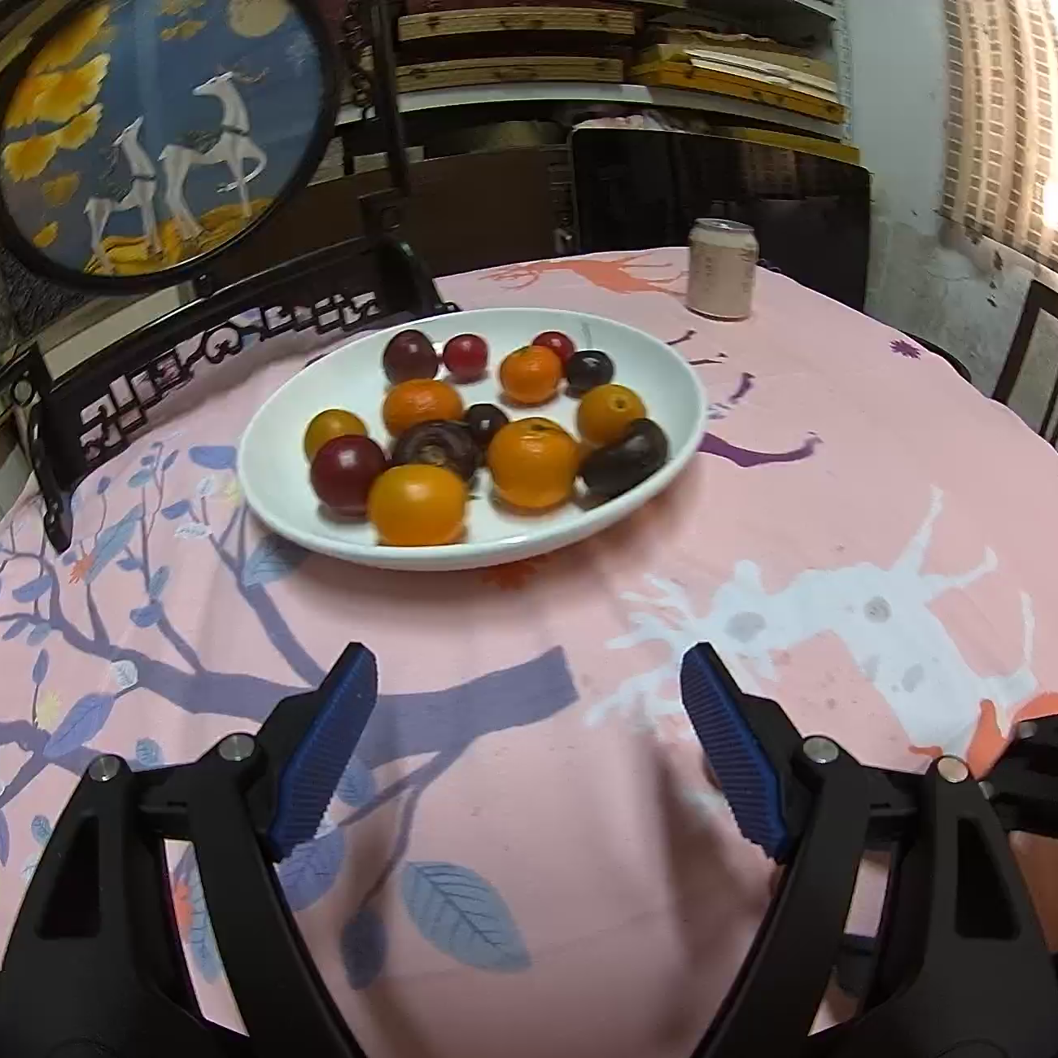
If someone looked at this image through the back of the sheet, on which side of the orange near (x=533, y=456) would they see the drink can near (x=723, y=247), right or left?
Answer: Left.
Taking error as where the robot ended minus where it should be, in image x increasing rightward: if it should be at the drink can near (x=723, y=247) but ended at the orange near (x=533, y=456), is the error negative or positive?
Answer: Negative.
